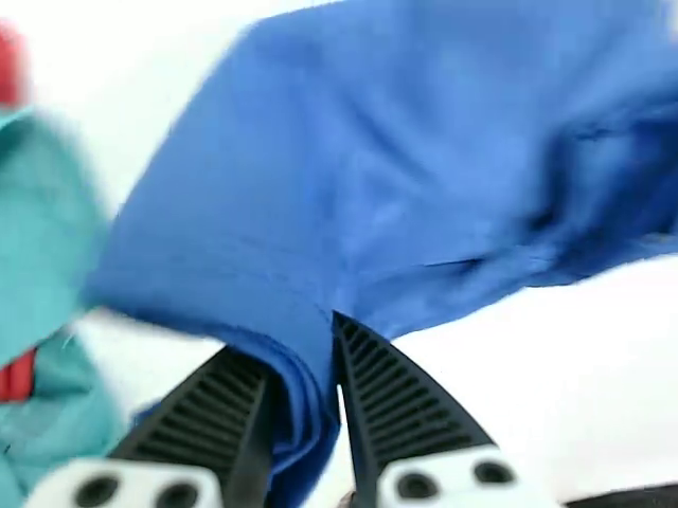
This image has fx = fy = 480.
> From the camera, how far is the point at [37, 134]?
Roughly 183 mm.
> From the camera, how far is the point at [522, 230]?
Roughly 211 mm.
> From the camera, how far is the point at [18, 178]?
Roughly 188 mm.
